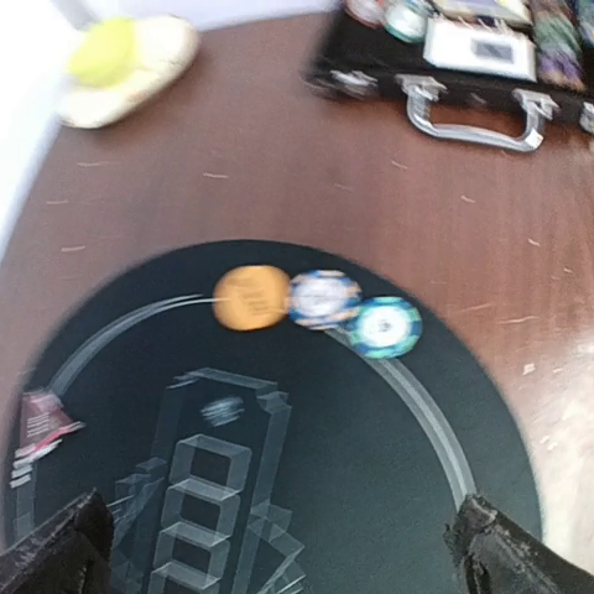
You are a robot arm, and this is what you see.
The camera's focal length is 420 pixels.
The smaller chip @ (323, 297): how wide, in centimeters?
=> 5.1 cm
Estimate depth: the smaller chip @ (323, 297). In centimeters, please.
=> 28.8 cm
